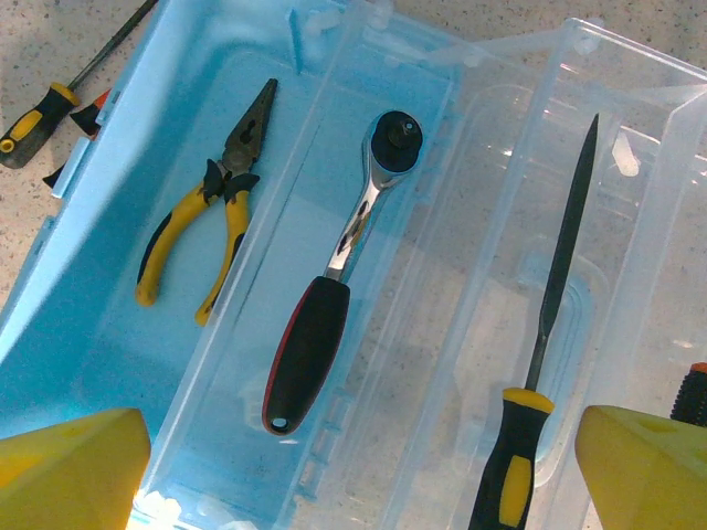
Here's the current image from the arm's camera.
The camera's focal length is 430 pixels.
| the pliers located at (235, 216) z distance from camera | 26.2cm. |
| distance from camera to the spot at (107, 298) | 25.8cm. |
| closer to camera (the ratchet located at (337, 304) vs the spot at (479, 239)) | The ratchet located at (337, 304). |
